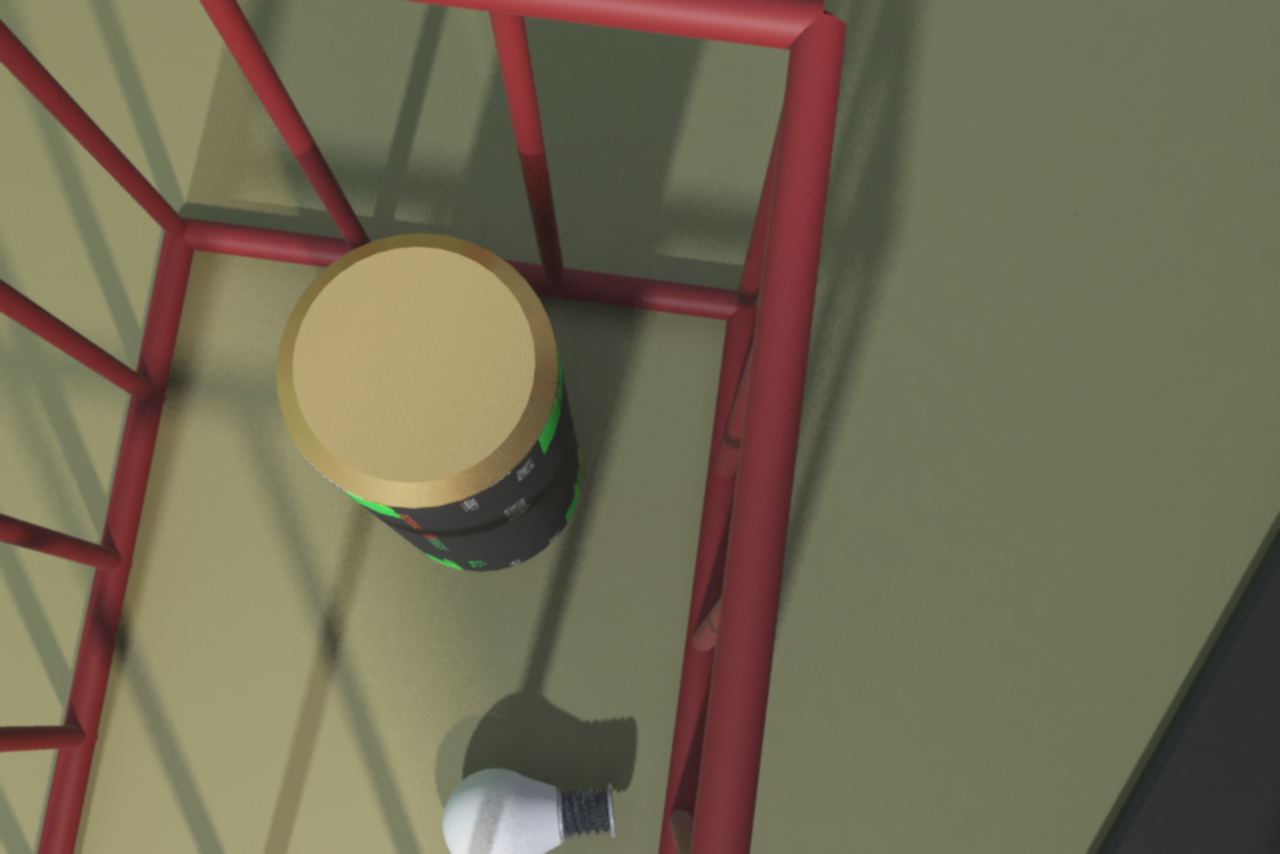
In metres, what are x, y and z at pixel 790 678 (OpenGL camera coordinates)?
(0.040, -0.067, -0.399)

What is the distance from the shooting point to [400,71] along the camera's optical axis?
16.98 inches

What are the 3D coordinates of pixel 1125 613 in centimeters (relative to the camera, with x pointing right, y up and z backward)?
(13.1, -5.0, -40.3)

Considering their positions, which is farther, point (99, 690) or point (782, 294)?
point (99, 690)

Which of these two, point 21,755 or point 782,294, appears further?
point 21,755

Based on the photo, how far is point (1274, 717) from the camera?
0.388 meters

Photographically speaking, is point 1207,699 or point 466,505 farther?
point 1207,699

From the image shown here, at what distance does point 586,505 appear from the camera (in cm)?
40.8

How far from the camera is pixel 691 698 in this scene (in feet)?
1.273

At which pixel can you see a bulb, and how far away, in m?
(521,814), 0.369 m

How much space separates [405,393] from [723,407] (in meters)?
0.143

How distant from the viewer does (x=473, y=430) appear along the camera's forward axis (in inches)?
10.83

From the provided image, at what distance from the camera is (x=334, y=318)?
10.98 inches

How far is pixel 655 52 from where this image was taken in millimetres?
433

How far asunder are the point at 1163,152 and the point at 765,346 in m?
0.245

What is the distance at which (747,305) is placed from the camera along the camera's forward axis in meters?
0.400

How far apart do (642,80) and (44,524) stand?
207 mm
